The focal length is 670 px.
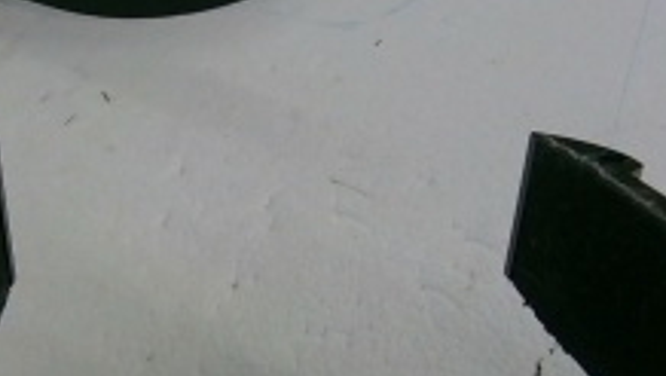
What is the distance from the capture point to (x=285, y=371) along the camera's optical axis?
0.487 ft

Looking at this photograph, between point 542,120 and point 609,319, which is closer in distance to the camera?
point 609,319

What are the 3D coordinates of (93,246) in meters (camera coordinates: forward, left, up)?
(0.165, 0.063, -0.015)

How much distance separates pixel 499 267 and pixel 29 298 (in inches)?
4.59

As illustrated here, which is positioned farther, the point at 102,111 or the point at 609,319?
the point at 102,111

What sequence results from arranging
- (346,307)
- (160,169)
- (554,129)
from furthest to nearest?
(554,129) → (160,169) → (346,307)

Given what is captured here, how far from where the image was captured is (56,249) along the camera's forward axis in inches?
6.45

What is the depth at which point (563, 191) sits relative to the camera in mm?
103

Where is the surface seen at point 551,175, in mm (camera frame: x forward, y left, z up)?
(105, -31, 2)

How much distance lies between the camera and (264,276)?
16.5 centimetres

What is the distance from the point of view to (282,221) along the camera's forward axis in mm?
177

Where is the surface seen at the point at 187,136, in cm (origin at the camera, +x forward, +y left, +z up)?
(19.5, 4.4, 1.6)

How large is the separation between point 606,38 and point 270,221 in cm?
13.4

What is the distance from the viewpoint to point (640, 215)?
89 millimetres

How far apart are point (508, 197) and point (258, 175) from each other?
0.067m

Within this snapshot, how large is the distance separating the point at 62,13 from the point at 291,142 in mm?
106

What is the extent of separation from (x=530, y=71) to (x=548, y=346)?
0.320 feet

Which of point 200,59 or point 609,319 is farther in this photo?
point 200,59

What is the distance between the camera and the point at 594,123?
21.0cm

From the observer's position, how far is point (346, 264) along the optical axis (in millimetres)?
170

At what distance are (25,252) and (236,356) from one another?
2.49 inches

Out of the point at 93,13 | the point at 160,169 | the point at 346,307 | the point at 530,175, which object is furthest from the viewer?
the point at 93,13

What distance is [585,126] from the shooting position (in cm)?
20.9
